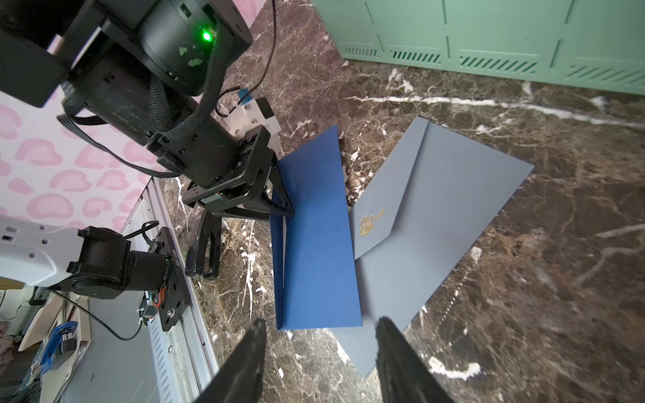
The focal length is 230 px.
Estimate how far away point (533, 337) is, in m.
0.154
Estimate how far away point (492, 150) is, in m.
0.197
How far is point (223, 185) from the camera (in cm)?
20.1
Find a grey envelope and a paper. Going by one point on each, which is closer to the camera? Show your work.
Grey envelope: pixel (444, 182), depth ≈ 21.0 cm
Paper: pixel (316, 288), depth ≈ 24.8 cm
Depths: 21.0 < 24.8
Closer: grey envelope
